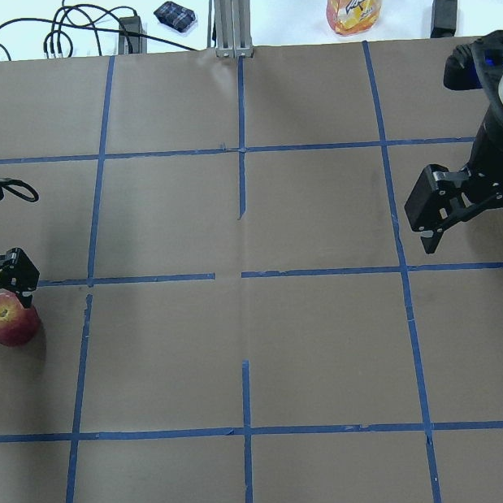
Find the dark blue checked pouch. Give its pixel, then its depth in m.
(178, 17), 1.208 m
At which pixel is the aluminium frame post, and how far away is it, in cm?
(231, 10), 97.5 cm
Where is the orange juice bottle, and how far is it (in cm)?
(346, 11), 114.6 cm
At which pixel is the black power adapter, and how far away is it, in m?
(443, 11), 1.158 m
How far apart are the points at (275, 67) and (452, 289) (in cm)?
51.7
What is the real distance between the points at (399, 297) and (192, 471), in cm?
39.6
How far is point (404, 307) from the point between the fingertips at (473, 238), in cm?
30.5
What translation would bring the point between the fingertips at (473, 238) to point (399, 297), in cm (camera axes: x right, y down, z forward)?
1.9, 6.5, 30.6
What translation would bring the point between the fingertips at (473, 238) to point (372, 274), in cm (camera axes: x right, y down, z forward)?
-1.9, 2.9, 31.8
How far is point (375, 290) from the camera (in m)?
0.86
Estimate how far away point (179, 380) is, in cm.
82.3
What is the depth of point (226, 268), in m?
0.89
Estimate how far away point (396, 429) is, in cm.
77.4
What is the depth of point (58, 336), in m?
0.86
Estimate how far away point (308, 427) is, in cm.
78.0
